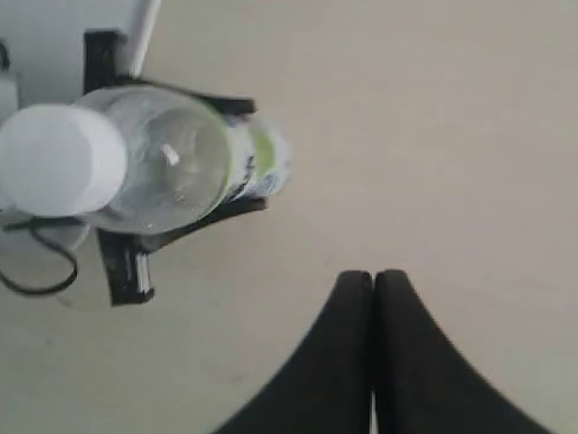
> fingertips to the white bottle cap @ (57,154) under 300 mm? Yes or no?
Yes.
